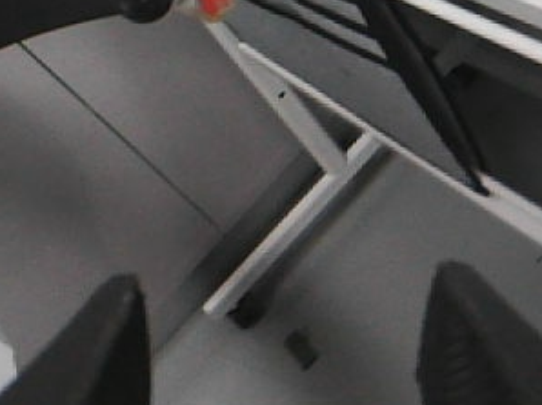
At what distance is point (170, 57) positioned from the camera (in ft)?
3.494

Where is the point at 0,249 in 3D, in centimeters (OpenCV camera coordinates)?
(-32.8, 5.5, 110.8)

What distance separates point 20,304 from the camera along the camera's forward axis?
46.22 inches

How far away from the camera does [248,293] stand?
1.339m

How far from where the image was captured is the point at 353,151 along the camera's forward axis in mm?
1305

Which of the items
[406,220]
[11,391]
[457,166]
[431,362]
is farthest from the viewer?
[406,220]

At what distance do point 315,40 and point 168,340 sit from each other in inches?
29.18

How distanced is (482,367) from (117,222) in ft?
3.649

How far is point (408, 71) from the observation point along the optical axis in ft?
2.090

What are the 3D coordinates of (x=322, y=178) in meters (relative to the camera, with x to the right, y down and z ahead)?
(0.076, -0.035, 1.313)

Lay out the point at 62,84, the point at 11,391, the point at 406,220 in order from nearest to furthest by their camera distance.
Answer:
the point at 11,391
the point at 62,84
the point at 406,220

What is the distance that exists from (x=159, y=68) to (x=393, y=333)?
0.480m

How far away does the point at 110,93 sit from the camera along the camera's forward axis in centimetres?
105.7

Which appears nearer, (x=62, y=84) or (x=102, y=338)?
(x=102, y=338)

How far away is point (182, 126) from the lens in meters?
1.139

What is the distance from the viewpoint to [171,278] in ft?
4.244

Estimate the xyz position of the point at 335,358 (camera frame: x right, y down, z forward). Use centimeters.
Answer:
(8.9, 21.1, 125.4)

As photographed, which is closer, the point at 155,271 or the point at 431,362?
the point at 431,362

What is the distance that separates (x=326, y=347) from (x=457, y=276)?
117.7 centimetres

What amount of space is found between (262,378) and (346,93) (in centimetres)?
59.5

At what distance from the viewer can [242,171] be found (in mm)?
1242

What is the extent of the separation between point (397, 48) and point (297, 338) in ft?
2.455

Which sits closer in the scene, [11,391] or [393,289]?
[11,391]
